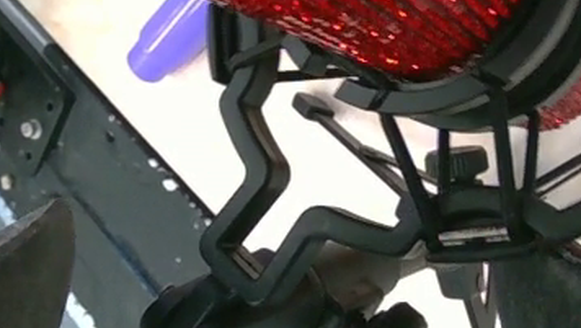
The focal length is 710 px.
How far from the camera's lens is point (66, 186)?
1.514ft

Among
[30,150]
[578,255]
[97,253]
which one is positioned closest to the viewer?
[578,255]

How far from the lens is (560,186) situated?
0.918 feet

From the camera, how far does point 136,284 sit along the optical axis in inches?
16.71

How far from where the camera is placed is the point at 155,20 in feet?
1.202

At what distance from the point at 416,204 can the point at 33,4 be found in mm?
405

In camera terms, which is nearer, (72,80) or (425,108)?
(425,108)

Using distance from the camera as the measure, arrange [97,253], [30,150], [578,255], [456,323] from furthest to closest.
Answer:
[30,150]
[97,253]
[456,323]
[578,255]

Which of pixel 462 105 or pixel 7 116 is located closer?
pixel 462 105

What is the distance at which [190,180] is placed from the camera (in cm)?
40.1

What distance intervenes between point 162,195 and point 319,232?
0.278m

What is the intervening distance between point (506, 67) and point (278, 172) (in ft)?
0.218

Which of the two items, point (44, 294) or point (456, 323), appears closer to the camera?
point (44, 294)

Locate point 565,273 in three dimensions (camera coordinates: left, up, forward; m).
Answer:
(-0.042, -0.016, 0.107)

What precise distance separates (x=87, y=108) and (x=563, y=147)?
11.57 inches

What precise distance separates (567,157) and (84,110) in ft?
0.982

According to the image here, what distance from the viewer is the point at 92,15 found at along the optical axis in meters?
0.443

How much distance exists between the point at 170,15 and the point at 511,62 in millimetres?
263

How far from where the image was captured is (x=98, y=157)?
44.5 centimetres

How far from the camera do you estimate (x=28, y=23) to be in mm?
483

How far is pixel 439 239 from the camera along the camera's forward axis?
14.3cm

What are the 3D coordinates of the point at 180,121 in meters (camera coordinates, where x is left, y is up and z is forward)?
(0.063, 0.025, 0.403)

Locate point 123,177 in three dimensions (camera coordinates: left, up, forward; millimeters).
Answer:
(101, -7, 432)
